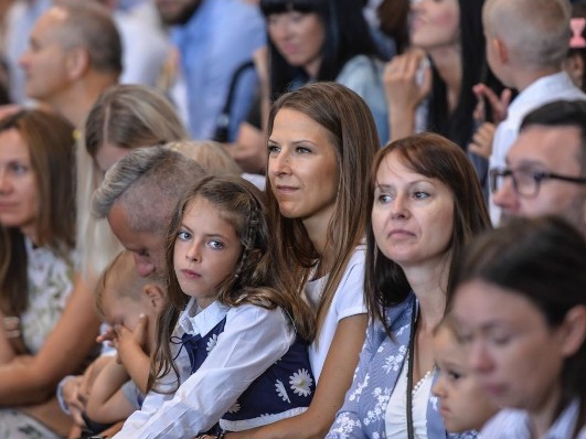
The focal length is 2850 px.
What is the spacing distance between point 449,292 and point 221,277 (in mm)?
1289

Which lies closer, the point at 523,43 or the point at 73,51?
the point at 523,43

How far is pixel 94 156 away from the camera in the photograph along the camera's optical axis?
829 cm

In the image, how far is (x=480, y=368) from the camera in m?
4.44

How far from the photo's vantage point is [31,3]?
15.0 m

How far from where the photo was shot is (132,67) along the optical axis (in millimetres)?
12761

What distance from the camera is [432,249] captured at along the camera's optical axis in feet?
19.0

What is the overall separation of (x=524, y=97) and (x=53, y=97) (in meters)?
3.11

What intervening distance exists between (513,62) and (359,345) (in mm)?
1970

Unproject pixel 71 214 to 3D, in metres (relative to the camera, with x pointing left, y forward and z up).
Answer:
(0.67, 8.68, 0.02)

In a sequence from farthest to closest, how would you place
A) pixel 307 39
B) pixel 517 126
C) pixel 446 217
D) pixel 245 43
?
pixel 245 43 > pixel 307 39 > pixel 517 126 > pixel 446 217

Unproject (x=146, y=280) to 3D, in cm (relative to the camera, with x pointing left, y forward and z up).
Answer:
(38, 734, -16)

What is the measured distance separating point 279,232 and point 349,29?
275 cm

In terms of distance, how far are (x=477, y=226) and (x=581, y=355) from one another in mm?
1380

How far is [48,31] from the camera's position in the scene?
34.9 ft

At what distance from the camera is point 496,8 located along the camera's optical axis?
8.19 meters

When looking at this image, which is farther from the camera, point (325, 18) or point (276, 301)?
point (325, 18)

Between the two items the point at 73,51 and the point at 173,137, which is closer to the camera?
the point at 173,137

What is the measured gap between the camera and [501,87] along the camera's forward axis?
880 centimetres

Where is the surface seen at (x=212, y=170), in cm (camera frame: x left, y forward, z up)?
(21, 743, 13)

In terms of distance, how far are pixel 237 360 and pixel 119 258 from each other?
1.44 meters

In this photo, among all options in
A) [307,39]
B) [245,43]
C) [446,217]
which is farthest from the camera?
[245,43]

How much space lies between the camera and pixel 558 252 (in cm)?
441
